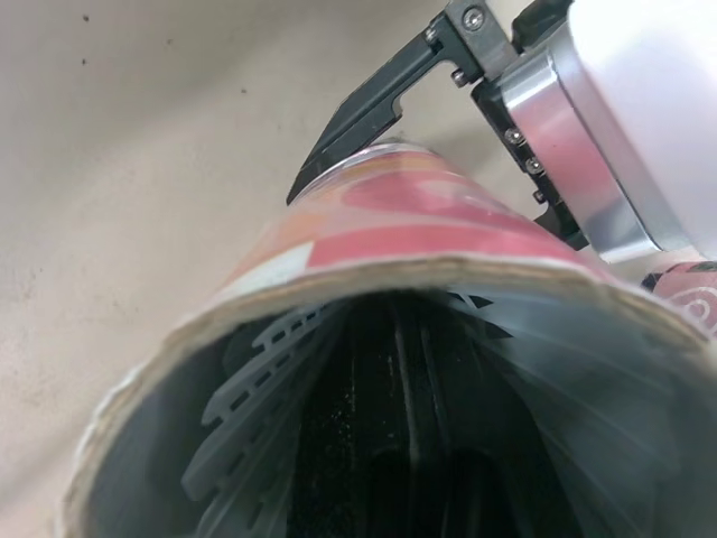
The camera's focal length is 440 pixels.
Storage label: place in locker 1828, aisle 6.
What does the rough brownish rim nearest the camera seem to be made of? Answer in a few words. Cardboard or thick paper
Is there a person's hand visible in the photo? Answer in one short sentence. No, there is no hand in view.
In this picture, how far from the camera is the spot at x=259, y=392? approximately 2.5 inches
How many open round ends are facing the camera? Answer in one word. One
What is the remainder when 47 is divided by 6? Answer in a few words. The remainder is 5
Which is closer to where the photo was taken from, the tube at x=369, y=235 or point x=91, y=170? the tube at x=369, y=235
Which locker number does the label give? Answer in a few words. Locker 1828
